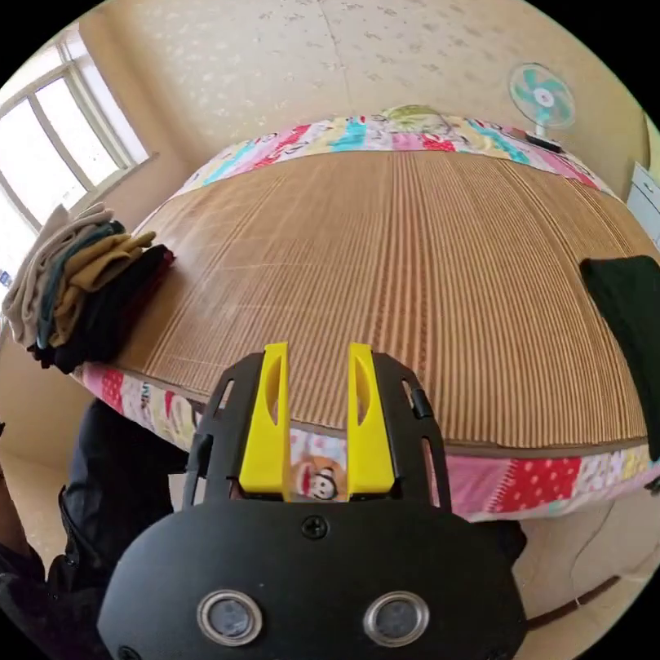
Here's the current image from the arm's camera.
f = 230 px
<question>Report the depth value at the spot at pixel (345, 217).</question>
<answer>0.413 m</answer>
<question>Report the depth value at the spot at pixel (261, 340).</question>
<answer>0.287 m</answer>
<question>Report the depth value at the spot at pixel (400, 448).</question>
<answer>0.066 m</answer>
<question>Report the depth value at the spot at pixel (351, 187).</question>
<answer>0.490 m</answer>
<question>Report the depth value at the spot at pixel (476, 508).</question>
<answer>0.150 m</answer>
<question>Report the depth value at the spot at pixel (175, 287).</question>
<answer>0.417 m</answer>
